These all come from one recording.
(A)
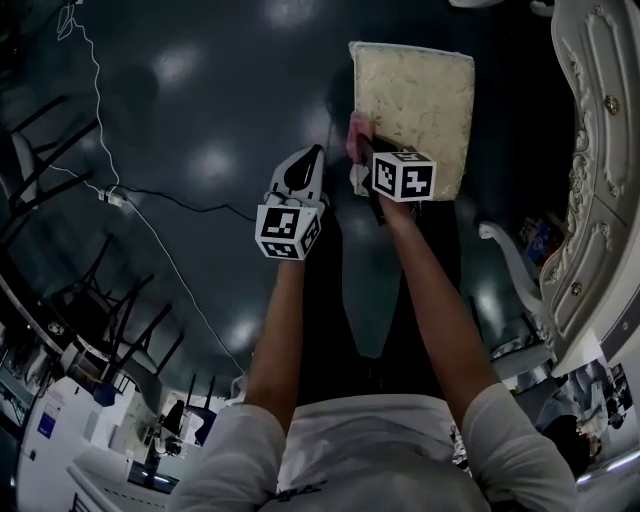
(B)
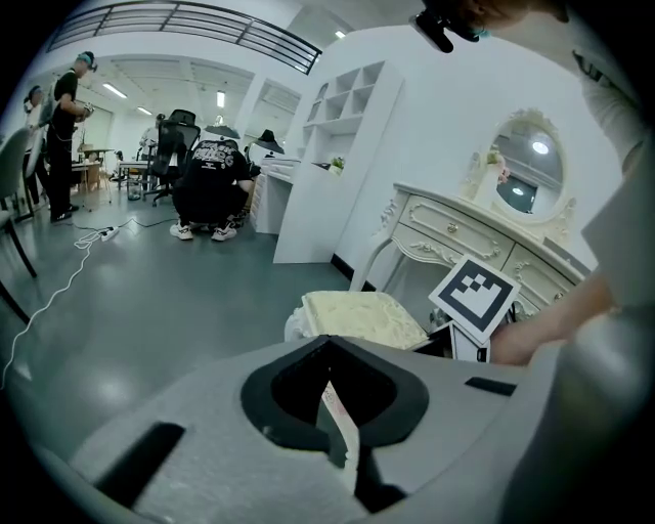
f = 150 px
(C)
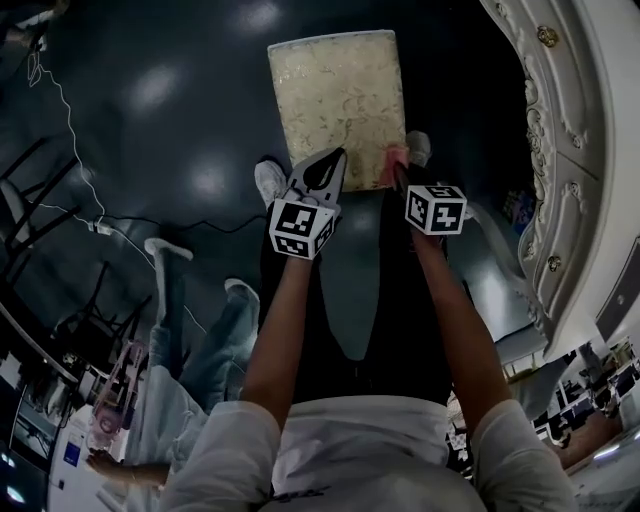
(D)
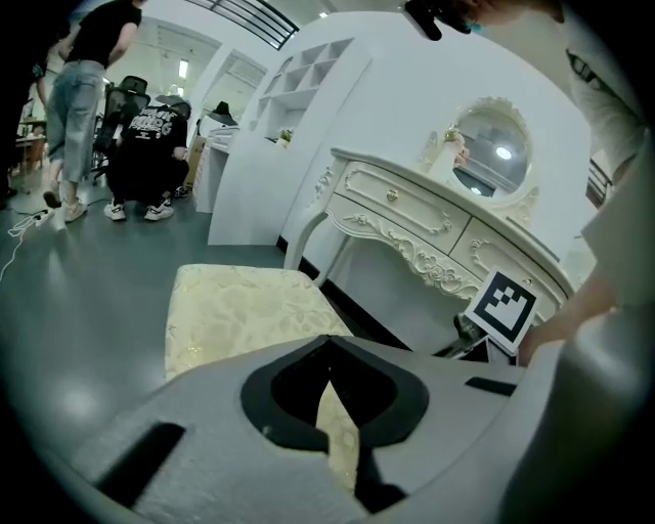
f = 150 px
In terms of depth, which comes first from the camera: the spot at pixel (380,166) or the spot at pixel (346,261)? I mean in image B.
the spot at pixel (380,166)
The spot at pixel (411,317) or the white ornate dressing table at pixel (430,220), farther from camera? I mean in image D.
the spot at pixel (411,317)
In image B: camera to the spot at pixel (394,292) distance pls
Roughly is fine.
41 in
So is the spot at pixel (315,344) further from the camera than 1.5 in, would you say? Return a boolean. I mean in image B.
true
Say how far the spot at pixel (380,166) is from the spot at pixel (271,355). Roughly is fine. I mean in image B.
53 in
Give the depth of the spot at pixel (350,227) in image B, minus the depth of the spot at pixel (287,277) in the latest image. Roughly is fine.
41 in
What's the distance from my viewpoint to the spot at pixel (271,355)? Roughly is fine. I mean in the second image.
3 in
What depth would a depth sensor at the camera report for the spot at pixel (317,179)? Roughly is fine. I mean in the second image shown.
38 in
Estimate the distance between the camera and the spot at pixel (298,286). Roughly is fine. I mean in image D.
11 in
